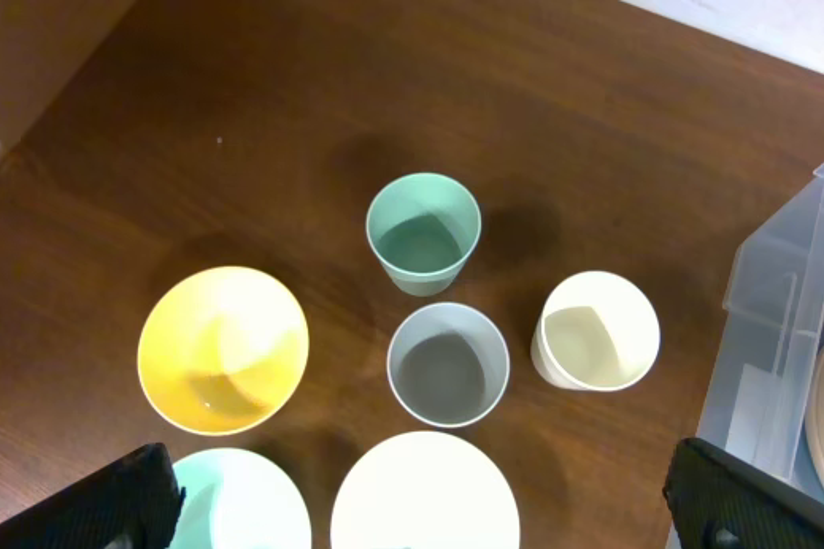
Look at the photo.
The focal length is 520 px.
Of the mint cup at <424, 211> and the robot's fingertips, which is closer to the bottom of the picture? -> the robot's fingertips
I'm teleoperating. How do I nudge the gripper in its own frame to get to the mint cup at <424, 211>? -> left 0.3 centimeters, then down 5.2 centimeters, then forward 31.4 centimeters
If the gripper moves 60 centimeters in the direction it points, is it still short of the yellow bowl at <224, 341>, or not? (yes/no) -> no
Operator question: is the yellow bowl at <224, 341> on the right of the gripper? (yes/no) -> no
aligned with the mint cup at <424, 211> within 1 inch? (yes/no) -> no
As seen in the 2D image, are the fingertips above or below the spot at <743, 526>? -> above
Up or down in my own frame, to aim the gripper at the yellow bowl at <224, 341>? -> down
